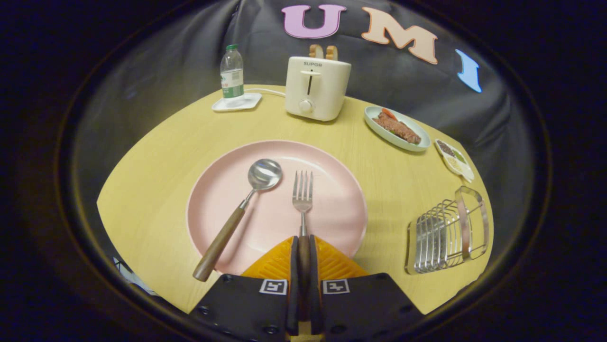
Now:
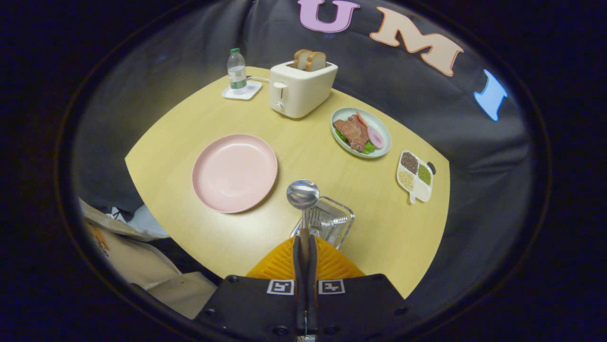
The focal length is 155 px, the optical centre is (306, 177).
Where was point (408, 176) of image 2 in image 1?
[453, 161]
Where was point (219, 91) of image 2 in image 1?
[208, 106]
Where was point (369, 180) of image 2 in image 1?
[433, 173]
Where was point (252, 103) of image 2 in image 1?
[257, 113]
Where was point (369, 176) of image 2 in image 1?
[431, 169]
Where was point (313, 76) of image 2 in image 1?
[345, 65]
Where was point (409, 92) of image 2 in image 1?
[410, 85]
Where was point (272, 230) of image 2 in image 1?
hidden
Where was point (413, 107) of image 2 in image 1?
[417, 99]
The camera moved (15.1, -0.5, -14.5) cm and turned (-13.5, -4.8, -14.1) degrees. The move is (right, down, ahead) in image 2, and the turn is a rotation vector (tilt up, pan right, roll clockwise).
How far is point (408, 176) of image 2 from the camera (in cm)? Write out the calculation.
Same point in image 1: (453, 161)
Lens distortion: too large to triangulate
Depth by eye ≈ 39.4 cm
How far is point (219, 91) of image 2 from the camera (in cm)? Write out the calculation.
Same point in image 1: (208, 106)
Lens distortion: too large to triangulate
Depth by eye ≈ 48.3 cm
